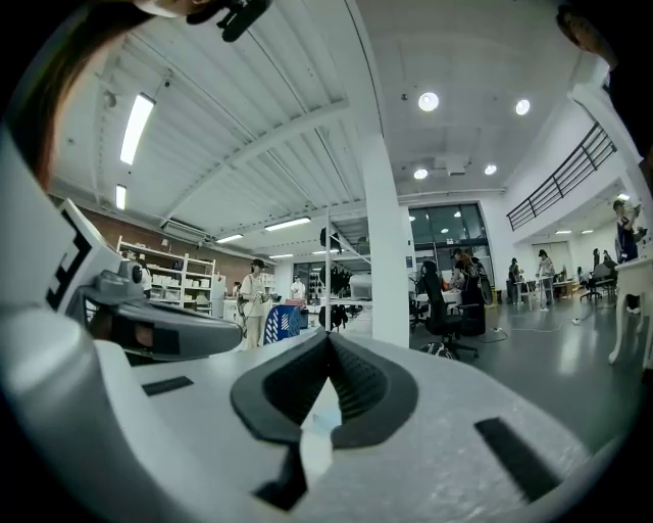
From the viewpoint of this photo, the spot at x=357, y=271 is 2.30 metres away.
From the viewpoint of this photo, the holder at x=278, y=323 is 0.52 metres away.
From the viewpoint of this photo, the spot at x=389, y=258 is 1.08 metres away.
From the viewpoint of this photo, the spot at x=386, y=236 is 1.12 metres away.
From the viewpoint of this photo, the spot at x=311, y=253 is 5.70 metres away.
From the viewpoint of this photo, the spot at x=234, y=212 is 3.35 metres away.
